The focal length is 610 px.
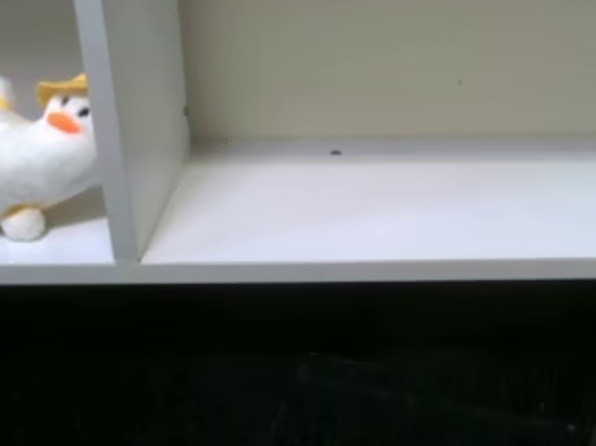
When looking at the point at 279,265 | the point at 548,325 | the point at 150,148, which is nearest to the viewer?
the point at 279,265

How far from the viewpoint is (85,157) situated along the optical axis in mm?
330

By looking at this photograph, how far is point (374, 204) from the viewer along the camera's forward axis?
38.6cm

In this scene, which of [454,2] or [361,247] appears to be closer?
[361,247]

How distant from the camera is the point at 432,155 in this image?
1.485ft

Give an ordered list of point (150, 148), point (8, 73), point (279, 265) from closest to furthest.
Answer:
point (279, 265), point (150, 148), point (8, 73)

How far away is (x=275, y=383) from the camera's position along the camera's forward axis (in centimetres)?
35.2

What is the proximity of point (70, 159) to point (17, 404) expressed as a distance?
0.143m

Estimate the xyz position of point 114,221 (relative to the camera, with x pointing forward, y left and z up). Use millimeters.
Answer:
(320, 96, 1)

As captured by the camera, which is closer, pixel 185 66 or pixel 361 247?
pixel 361 247

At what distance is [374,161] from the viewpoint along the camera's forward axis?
44.5cm

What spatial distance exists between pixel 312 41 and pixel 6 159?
0.227 meters

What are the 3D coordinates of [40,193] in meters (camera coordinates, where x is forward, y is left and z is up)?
(0.335, 0.142, 0.016)

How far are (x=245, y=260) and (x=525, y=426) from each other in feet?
0.562

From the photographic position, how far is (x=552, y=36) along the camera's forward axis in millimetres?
445

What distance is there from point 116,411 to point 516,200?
272mm

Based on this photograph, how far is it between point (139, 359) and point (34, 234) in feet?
0.321

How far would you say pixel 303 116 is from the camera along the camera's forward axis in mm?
470

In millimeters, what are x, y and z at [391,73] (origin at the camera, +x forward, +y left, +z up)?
(456, -69, 110)

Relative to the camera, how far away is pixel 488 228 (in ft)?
1.175

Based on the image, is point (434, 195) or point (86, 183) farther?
point (434, 195)

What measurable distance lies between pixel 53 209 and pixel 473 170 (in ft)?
0.919

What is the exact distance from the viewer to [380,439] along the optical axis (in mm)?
313
